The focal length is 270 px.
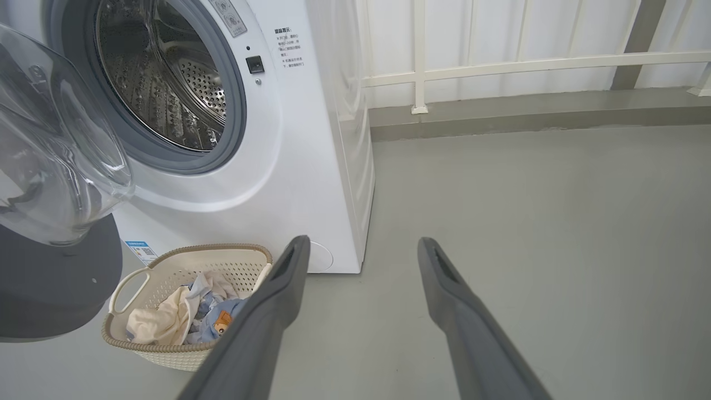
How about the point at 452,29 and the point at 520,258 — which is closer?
the point at 520,258

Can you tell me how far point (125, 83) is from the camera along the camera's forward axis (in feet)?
1.636

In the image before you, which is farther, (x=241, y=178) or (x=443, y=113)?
(x=443, y=113)

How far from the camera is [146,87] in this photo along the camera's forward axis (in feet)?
1.758

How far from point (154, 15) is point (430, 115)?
0.931 metres

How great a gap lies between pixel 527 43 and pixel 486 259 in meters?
0.887

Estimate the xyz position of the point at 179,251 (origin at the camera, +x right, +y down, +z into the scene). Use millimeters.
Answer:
(-364, 112, 580)

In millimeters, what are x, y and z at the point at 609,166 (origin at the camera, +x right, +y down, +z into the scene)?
(747, -92, 786)

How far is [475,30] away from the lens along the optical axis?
100.3 centimetres

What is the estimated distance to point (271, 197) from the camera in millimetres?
494

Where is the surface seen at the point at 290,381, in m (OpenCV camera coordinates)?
(-0.102, 0.301, 0.453)

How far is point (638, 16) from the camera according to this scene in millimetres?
887

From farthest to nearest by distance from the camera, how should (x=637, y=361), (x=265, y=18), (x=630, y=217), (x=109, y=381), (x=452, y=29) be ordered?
1. (x=452, y=29)
2. (x=630, y=217)
3. (x=109, y=381)
4. (x=637, y=361)
5. (x=265, y=18)

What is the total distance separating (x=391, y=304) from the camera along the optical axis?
54.0 cm

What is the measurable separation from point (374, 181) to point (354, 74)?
0.364m

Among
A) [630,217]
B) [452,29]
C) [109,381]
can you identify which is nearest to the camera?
[109,381]

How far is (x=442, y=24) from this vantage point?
1009 millimetres

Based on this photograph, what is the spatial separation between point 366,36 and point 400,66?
6.92 inches

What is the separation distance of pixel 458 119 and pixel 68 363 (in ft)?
4.260

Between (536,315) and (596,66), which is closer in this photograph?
(536,315)

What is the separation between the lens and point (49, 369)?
53.1 centimetres

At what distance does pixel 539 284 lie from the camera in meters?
0.524

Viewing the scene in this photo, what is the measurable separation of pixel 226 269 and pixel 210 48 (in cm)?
43.2
